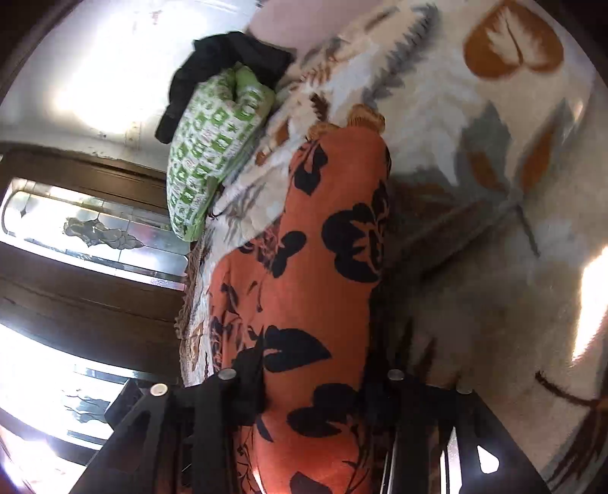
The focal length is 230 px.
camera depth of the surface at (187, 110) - 0.410m
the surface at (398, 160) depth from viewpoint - 0.156m
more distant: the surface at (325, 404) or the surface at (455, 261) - The surface at (455, 261)
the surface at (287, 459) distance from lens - 0.065m
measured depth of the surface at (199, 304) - 0.542m
